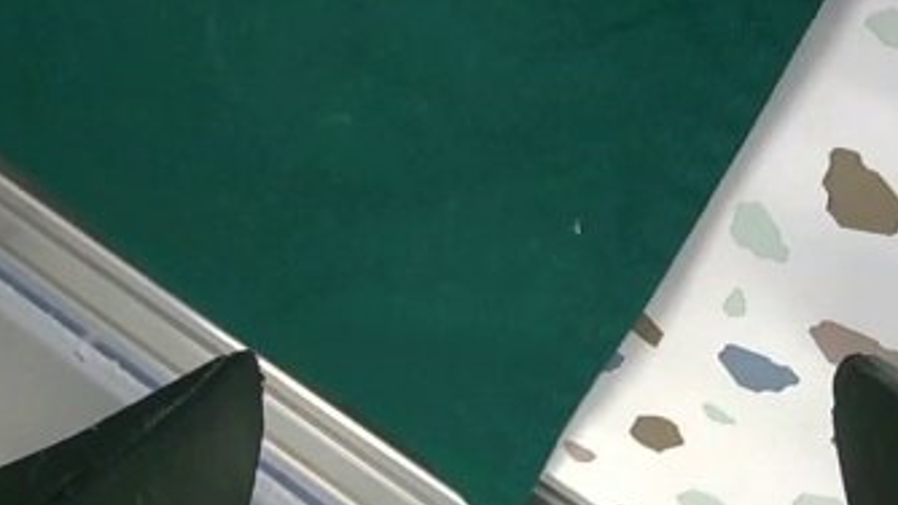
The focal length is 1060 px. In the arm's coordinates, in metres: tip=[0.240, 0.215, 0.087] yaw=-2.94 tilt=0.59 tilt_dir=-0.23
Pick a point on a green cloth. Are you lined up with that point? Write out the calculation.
Green cloth: pixel (401, 57)
Spot straight below the gripper: (756, 139)
Error right in the image ≈ -0.085 m
Error up in the image ≈ -0.004 m
Image right, in the arm's axes = (cos(yaw), sin(yaw)) = (cos(-2.94), sin(-2.94)) = (-0.980, -0.200)
Image up, in the arm's axes = (-sin(yaw), cos(yaw)) = (0.200, -0.980)
Move = error right * image right + error up * image up = -0.085 * (-0.980, -0.200) + (-0.004) * (0.200, -0.980) = (0.083, 0.021) m
Target = tip + move = (0.240, 0.215) + (0.083, 0.021) = (0.323, 0.236) m
Distance to move = sqrt(0.083^2 + 0.021^2) = 0.086 m
Lined up (within 0.02 m)? 0.086 >= 0.02, so no
